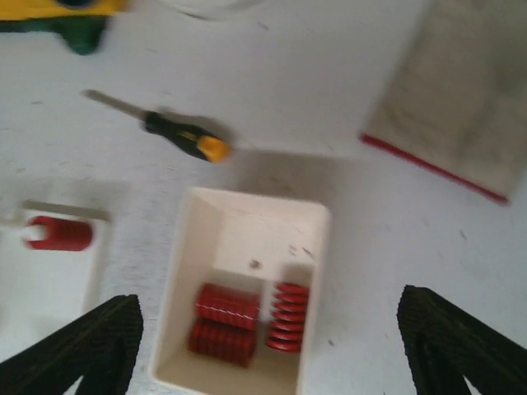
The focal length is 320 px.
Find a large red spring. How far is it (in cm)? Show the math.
Location: (286, 328)
Edges: (282, 350), (293, 284)
Size in pixels = √((293 - 282)² + (350 - 284)²) = 67 px
True size ≈ 5.2 cm
Depth = focal length × true size / size in pixels = 320 × 5.2 / 67 = 24.8 cm
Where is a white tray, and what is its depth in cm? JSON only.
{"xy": [48, 287], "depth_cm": 32.8}
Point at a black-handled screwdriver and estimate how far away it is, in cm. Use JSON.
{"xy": [203, 146], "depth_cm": 29.9}
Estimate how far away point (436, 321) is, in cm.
7.4
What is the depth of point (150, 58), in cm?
36.1
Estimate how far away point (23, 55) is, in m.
0.401
